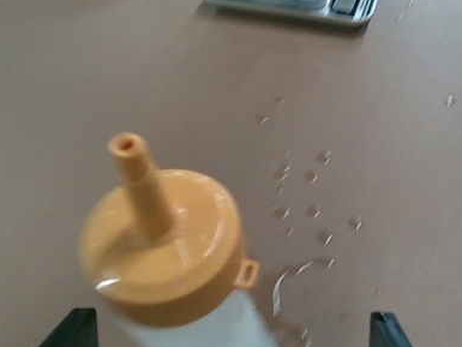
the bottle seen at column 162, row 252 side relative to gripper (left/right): left
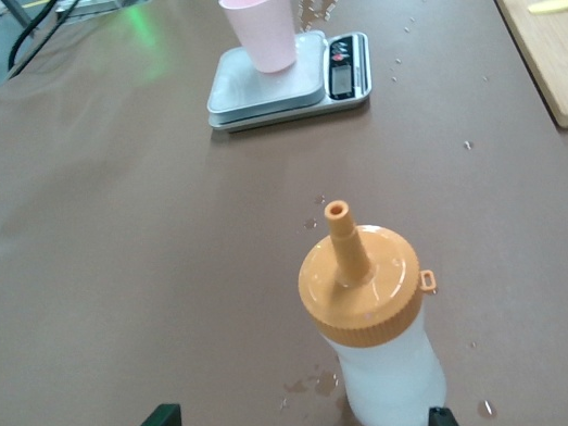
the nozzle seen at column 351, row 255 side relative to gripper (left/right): right
